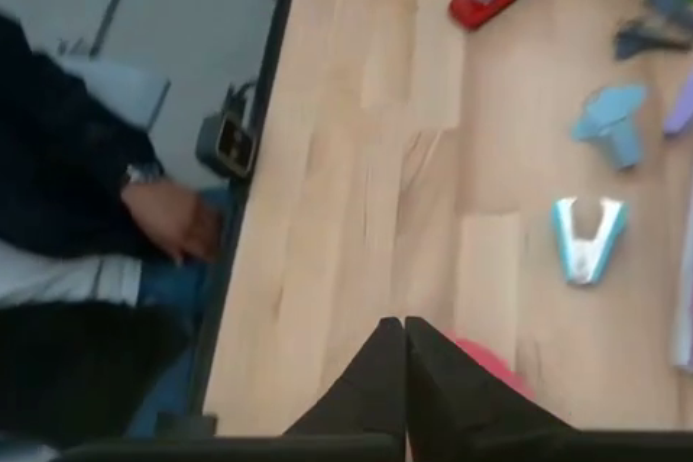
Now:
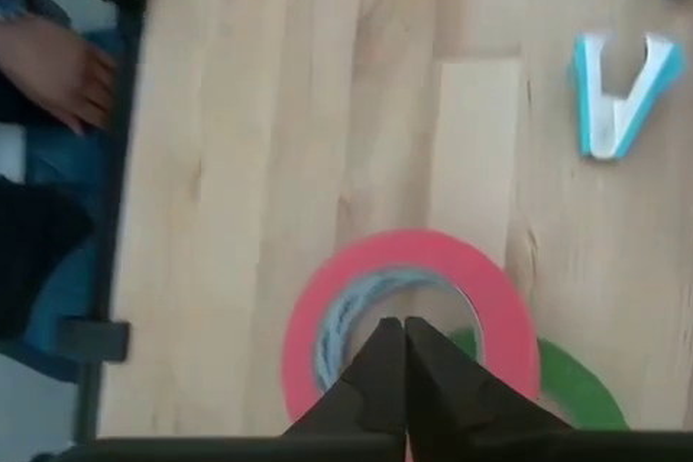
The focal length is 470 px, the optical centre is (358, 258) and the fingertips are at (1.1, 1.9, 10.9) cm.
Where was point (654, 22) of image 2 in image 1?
[609, 189]
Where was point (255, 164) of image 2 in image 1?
[323, 293]
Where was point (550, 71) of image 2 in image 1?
[539, 224]
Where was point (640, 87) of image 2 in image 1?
[602, 233]
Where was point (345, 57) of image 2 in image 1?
[391, 217]
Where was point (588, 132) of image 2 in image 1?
[568, 265]
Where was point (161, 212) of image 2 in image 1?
[248, 329]
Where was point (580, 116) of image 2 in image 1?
[562, 254]
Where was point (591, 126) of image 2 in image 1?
[570, 261]
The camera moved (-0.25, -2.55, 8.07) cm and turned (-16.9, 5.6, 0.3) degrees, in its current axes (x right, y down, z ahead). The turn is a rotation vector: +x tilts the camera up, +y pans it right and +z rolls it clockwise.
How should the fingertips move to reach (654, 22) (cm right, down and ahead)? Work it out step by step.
Match in image 1: (609, 189)
Lens distortion: small
Corrected for the turn = (609, 189) rotated by (16.9, -5.6, -0.3) degrees = (571, 42)
Shift in x = 571 − 654 = -83 px
Pixels from centre = 571 − 358 = 213 px
Depth = (focal length × move right − pixels from centre × move ahead) ÷ shift = (470 × (-0.25) − 213 × 8.07) ÷ (-83) = (-117.5 − 1718.91) ÷ (-83) = -1836.41 ÷ (-83) = 22.1 cm
Right of the camera ≈ 14.1 cm
Down from the camera ≈ -11.2 cm
From the fingertips = (right, down, depth) − fingertips = (14.1, -11.2, 22.1) − (1.1, 1.9, 10.9) = (13.0, -13.1, 11.2) cm
Between the fingers? no
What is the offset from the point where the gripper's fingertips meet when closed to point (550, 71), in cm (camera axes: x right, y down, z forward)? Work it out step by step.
Match in image 1: (539, 224)
Lens distortion: small
Corrected for the turn = (539, 224) rotated by (16.9, -5.6, -0.3) degrees = (497, 80)
Shift in x = 497 − 550 = -53 px
Pixels from centre = 497 − 358 = 139 px
Depth = (focal length × move right − pixels from centre × move ahead) ÷ shift = (470 × (-0.25) − 139 × 8.07) ÷ (-53) = (-117.5 − 1121.73) ÷ (-53) = -1239.23 ÷ (-53) = 23.4 cm
Right of the camera ≈ 9.7 cm
Down from the camera ≈ -9.4 cm
From the fingertips = (right, down, depth) − fingertips = (9.7, -9.4, 23.4) − (1.1, 1.9, 10.9) = (8.6, -11.3, 12.5) cm
Between the fingers? no
